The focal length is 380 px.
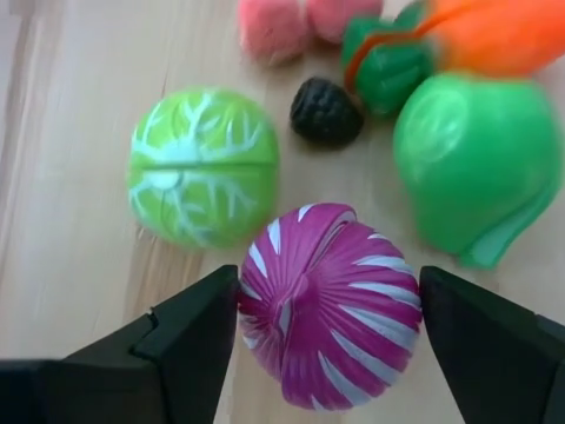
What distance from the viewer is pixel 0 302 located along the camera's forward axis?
5.70 inches

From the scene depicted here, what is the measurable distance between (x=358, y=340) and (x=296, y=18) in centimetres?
11.2

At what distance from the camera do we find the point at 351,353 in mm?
96

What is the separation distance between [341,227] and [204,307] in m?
0.049

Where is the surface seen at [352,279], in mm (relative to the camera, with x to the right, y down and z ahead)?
(19, 18, 101)

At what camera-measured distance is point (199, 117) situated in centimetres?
11.2

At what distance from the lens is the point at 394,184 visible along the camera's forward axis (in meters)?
0.150

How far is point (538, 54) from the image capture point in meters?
0.127

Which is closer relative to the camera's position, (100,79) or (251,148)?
(251,148)

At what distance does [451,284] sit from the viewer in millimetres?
89

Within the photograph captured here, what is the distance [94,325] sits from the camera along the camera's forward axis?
0.471 feet

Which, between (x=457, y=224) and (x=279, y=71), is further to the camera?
(x=279, y=71)

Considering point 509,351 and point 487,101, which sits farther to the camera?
point 487,101

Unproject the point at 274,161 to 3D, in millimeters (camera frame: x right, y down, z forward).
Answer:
(-2, -16, 122)

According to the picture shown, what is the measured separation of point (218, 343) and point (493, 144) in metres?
0.088

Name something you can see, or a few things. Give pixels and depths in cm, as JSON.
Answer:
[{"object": "light-green veined ball", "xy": [204, 169], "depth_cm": 10.9}, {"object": "orange carrot", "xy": [504, 33], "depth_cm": 12.1}]

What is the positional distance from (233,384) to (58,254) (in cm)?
8.3

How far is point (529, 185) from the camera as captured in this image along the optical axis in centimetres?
10.5
